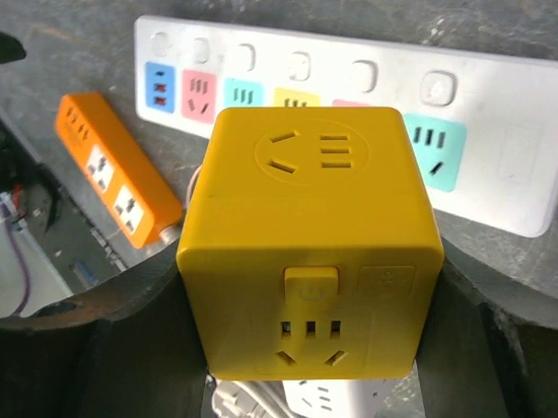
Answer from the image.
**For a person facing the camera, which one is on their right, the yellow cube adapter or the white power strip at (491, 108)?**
the yellow cube adapter

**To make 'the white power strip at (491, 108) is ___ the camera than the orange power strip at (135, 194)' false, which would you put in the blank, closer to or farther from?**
farther from

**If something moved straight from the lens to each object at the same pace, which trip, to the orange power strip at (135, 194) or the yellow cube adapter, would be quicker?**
the yellow cube adapter

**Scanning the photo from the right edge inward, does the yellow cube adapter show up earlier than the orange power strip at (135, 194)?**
yes

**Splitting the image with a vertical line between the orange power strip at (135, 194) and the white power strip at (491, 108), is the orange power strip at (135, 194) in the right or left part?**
left

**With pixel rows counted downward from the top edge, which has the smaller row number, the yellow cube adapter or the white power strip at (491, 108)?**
the white power strip

